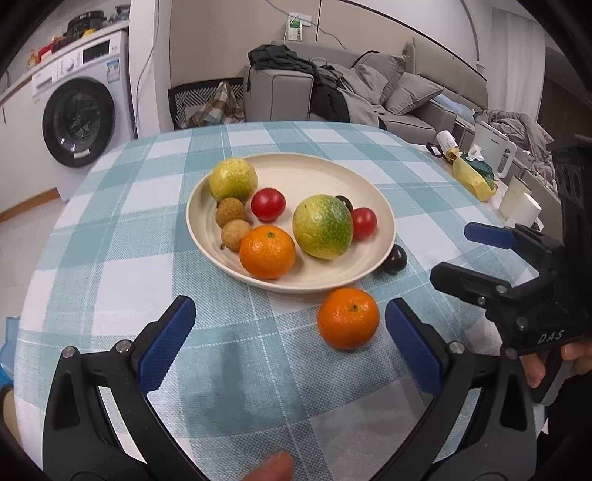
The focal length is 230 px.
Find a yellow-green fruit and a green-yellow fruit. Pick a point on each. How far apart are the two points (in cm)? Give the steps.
Yellow-green fruit: at (233, 177), depth ≈ 19.8 cm
Green-yellow fruit: at (321, 221), depth ≈ 16.1 cm
Offset in the image plane ≈ 8.5 cm
Depth offset = 19.8 - 16.1 = 3.7 cm
Total distance = sqrt(offset in the image plane^2 + depth offset^2) = sqrt(8.5^2 + 3.7^2) = 9.3 cm
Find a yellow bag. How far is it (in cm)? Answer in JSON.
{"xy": [463, 172], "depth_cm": 51.3}
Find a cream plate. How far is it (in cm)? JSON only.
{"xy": [299, 176], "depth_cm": 27.7}
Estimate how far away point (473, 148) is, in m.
0.56
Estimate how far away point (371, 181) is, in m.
0.31
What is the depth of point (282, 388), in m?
0.12
